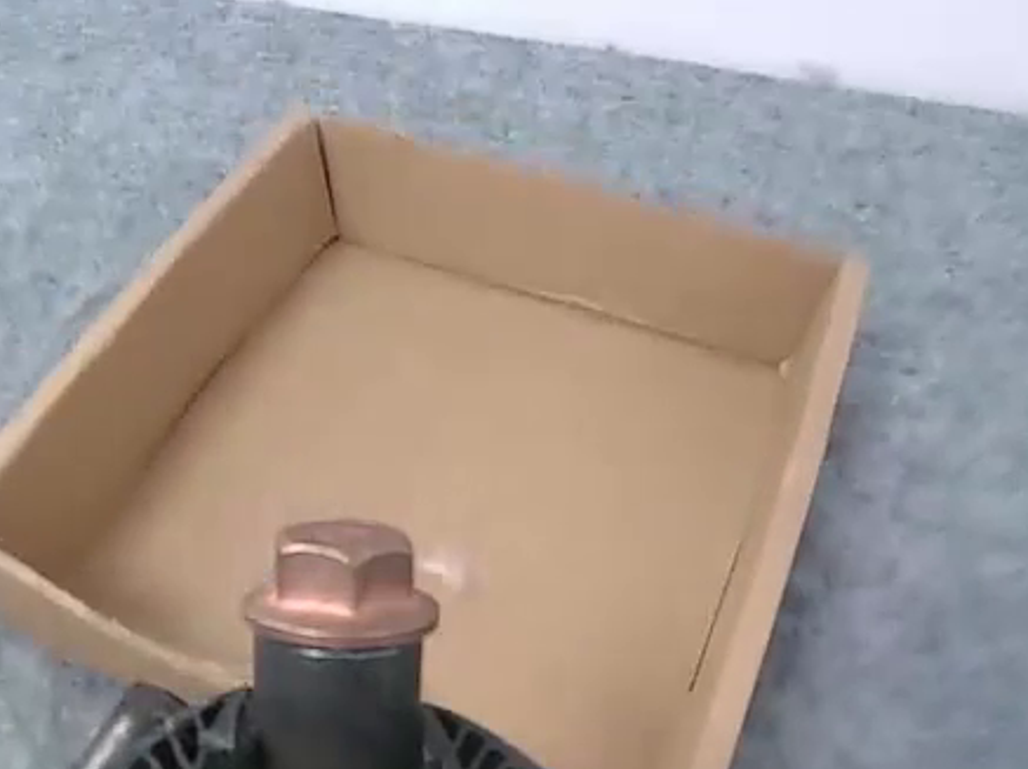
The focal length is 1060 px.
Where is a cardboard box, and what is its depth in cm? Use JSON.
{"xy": [551, 375], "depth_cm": 28.9}
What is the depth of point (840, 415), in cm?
27.4
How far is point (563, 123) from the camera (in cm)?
36.6
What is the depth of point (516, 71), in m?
0.38
